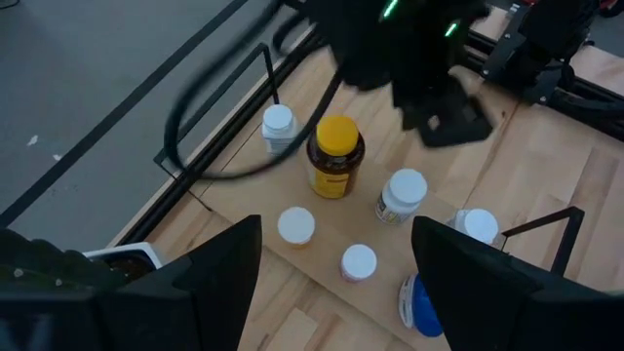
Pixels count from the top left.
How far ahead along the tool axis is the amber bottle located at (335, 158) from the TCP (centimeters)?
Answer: 25.2
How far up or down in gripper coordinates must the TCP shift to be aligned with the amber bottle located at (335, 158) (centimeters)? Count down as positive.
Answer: 4.7
